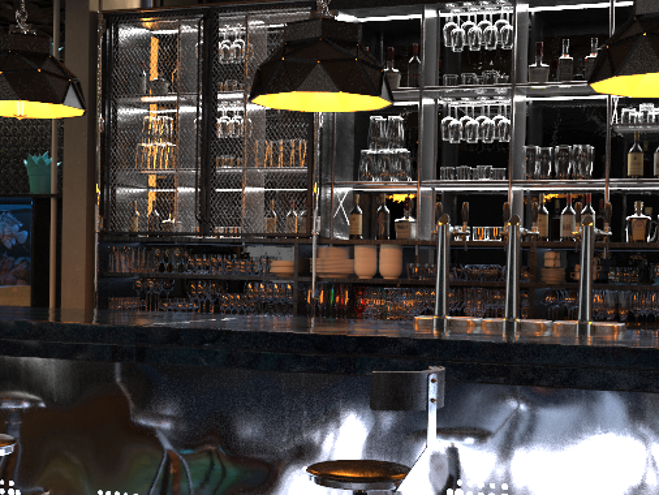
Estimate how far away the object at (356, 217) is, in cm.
740.7
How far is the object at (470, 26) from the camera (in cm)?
701.2
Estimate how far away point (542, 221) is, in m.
6.933
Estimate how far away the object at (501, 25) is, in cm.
693.8
